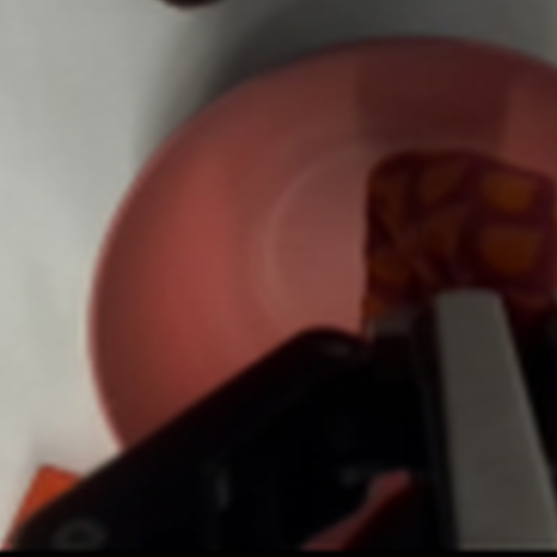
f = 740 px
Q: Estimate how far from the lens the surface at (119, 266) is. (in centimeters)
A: 20.5 centimeters
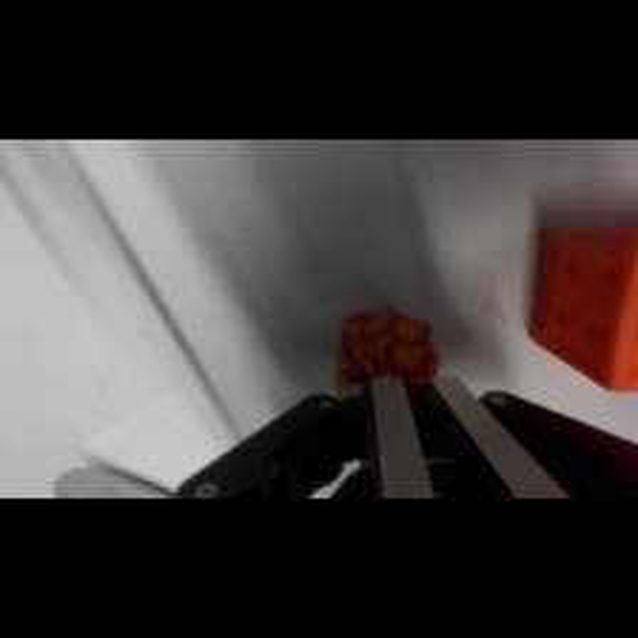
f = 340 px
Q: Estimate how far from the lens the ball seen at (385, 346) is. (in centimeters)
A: 13.7 centimeters
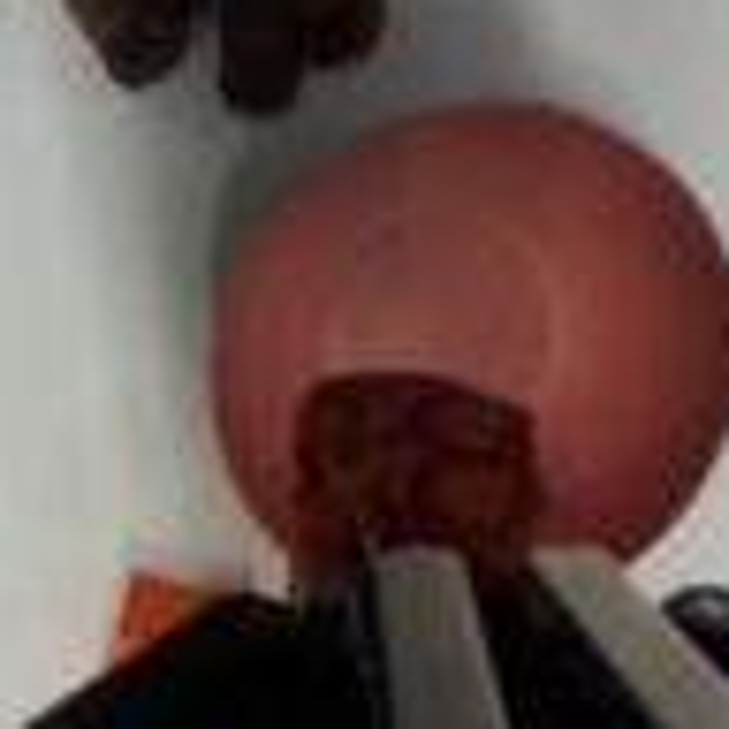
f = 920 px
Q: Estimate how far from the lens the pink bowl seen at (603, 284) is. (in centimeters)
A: 35.2 centimeters
